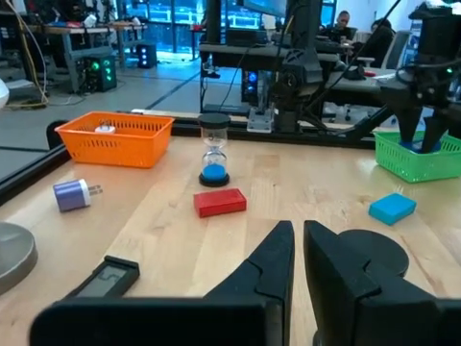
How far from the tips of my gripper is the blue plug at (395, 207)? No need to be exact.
340 mm
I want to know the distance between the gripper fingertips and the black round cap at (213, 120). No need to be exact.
338 mm
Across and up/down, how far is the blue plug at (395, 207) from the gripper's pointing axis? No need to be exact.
right by 158 mm / down by 122 mm
